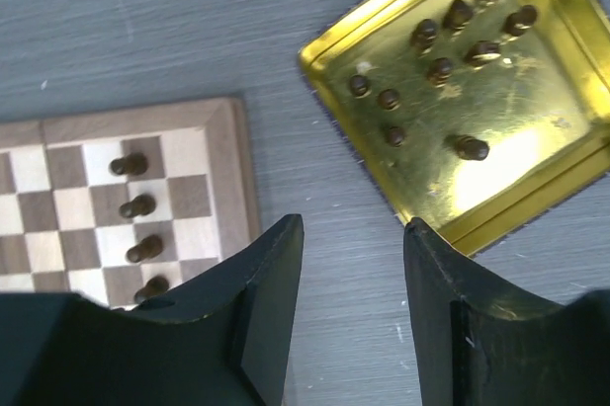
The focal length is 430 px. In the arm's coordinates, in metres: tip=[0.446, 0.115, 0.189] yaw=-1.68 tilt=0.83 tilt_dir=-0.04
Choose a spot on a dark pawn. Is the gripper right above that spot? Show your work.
Dark pawn: at (146, 250)
Spot straight below the gripper: (371, 188)
Offset right in the picture ≈ -0.152 m
Offset up in the picture ≈ -0.041 m
Picture right, in the arm's axes = (cos(yaw), sin(yaw)) = (cos(-1.68), sin(-1.68)) = (-0.109, -0.994)
Picture up, in the arm's axes = (-sin(yaw), cos(yaw)) = (0.994, -0.109)
Move = offset right · picture right + offset up · picture up = -0.152 · (-0.109, -0.994) + (-0.041) · (0.994, -0.109) = (-0.024, 0.156) m
Target = tip + move = (0.446, 0.115) + (-0.024, 0.156) = (0.422, 0.271) m
Distance to move = √((-0.024)² + 0.156²) = 0.158 m
Lined up (within 0.02 m)? 0.158 ≥ 0.02, so no
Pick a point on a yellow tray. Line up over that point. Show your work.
Yellow tray: at (548, 112)
Spot straight below the gripper: (371, 188)
Offset right in the picture ≈ 0.127 m
Offset up in the picture ≈ 0.056 m
Picture right, in the arm's axes = (cos(yaw), sin(yaw)) = (cos(-1.68), sin(-1.68)) = (-0.109, -0.994)
Picture up, in the arm's axes = (-sin(yaw), cos(yaw)) = (0.994, -0.109)
Move = offset right · picture right + offset up · picture up = 0.127 · (-0.109, -0.994) + 0.056 · (0.994, -0.109) = (0.042, -0.132) m
Target = tip + move = (0.446, 0.115) + (0.042, -0.132) = (0.488, -0.017) m
Distance to move = √(0.042² + (-0.132)²) = 0.139 m
Already lined up (within 0.02 m)? 0.139 ≥ 0.02, so no
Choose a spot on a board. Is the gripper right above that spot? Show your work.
Board: at (42, 194)
Spot straight below the gripper: (371, 188)
Offset right in the picture ≈ -0.241 m
Offset up in the picture ≈ -0.003 m
Picture right, in the arm's axes = (cos(yaw), sin(yaw)) = (cos(-1.68), sin(-1.68)) = (-0.109, -0.994)
Picture up, in the arm's axes = (-sin(yaw), cos(yaw)) = (0.994, -0.109)
Move = offset right · picture right + offset up · picture up = -0.241 · (-0.109, -0.994) + (-0.003) · (0.994, -0.109) = (0.023, 0.240) m
Target = tip + move = (0.446, 0.115) + (0.023, 0.240) = (0.469, 0.355) m
Distance to move = √(0.023² + 0.240²) = 0.241 m
Lined up (within 0.02 m)? 0.241 ≥ 0.02, so no
